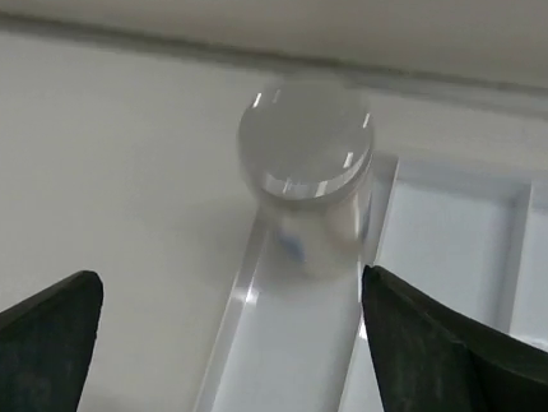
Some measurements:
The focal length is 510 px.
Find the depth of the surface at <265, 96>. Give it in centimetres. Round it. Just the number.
21

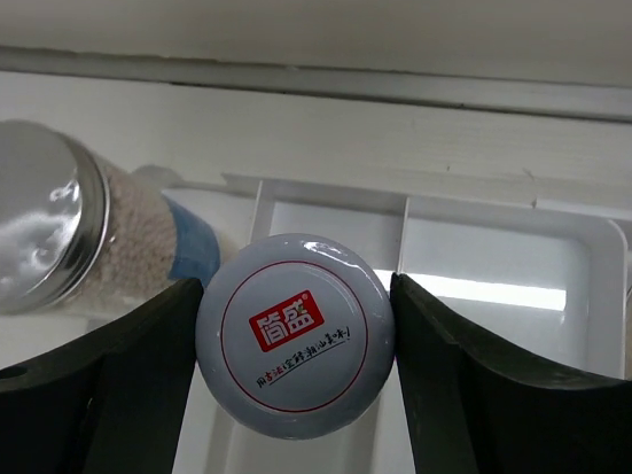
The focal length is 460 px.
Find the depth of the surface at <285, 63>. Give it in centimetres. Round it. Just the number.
31

